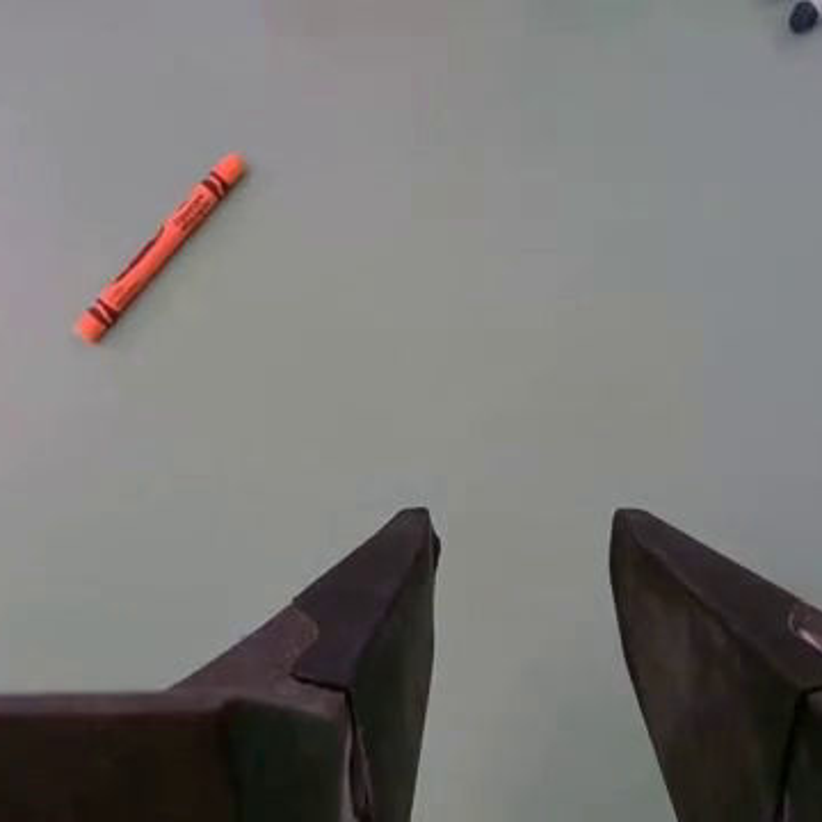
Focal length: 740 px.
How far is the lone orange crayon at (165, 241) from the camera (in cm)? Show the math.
True size ≈ 8.6 cm
Edges: (82, 337), (240, 156)
Size in pixels = sqrt((240 - 82)^2 + (337 - 156)^2) = 240 px
Depth = focal length * true size / size in pixels = 740 * 8.6 / 240 = 26.5 cm
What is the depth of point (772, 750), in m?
0.062
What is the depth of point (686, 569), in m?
0.083
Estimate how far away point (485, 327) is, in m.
0.228
